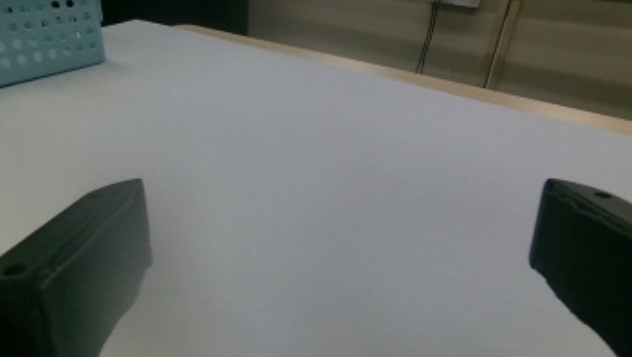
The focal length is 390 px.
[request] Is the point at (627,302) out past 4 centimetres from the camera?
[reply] Yes.
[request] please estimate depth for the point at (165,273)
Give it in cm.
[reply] 19.7
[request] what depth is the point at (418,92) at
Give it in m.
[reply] 0.418
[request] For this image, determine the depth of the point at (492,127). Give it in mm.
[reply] 359
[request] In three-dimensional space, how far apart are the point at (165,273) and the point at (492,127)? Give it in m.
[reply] 0.301
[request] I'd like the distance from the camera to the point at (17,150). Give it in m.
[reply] 0.283
